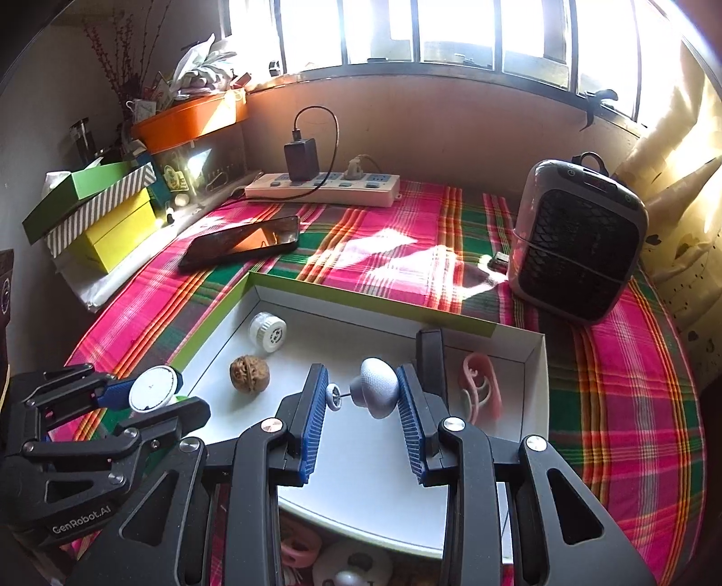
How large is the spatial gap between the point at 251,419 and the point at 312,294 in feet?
0.348

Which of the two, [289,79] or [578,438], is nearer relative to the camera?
[578,438]

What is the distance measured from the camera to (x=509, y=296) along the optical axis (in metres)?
0.236

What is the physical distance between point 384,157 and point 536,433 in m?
0.499

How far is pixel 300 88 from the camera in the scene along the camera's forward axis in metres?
0.427

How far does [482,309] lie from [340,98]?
1.511ft

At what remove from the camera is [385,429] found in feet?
0.530

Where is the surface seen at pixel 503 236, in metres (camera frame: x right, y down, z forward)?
(0.186, -0.085, 0.316)

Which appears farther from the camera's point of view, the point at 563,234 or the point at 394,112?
the point at 394,112

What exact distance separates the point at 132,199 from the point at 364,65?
47.8 cm

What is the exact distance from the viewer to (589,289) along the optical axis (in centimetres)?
17.1

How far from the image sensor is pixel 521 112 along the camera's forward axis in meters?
0.316

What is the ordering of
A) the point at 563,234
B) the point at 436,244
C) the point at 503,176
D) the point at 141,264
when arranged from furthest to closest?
the point at 503,176 > the point at 141,264 > the point at 436,244 > the point at 563,234

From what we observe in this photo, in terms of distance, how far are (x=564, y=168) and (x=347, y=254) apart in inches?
8.95

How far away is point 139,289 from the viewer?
28.9 centimetres

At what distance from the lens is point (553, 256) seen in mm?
181

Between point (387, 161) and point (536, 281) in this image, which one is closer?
point (536, 281)

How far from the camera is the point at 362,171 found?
1.323ft

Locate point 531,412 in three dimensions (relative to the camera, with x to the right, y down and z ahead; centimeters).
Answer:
(11.1, 7.1, 14.3)

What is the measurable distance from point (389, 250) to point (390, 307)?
116 mm

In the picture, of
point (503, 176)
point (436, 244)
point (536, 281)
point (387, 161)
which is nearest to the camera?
point (536, 281)

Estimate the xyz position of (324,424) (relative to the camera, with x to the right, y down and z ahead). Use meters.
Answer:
(-0.022, 0.078, 0.166)

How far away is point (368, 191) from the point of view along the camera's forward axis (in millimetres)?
365
